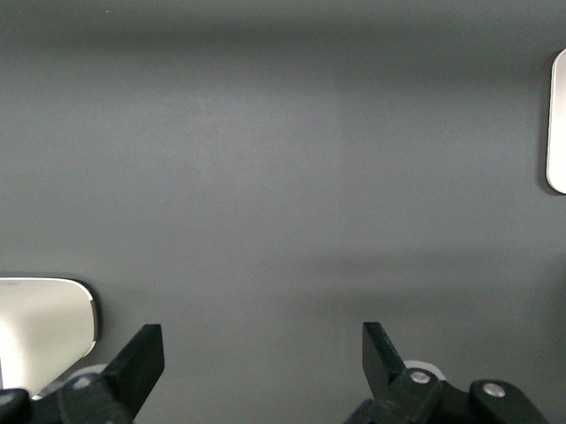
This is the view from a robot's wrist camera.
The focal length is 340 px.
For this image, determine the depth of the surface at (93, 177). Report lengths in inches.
about 21.5in
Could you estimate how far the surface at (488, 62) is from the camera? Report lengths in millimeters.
about 515mm
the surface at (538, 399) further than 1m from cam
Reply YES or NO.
NO
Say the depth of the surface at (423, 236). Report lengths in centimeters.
about 54.3cm
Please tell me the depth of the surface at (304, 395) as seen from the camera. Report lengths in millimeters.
about 575mm
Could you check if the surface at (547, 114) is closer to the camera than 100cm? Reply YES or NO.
YES
